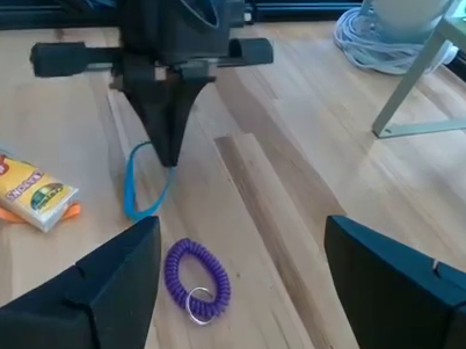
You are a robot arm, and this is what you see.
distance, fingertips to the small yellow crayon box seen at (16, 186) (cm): 23.5
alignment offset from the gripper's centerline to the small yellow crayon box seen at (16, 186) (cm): left: 16.1, down: 5.9
